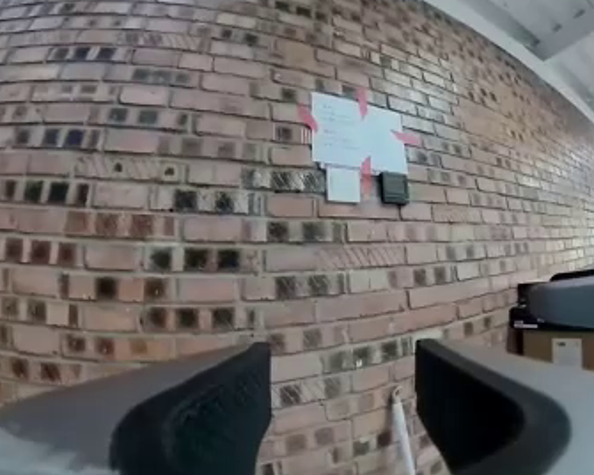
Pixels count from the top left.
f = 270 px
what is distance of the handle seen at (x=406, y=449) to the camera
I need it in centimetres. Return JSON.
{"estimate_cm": 55.3}
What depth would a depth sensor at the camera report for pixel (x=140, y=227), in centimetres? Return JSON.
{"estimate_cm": 52.2}
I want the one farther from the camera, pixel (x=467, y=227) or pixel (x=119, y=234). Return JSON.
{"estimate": "pixel (x=467, y=227)"}
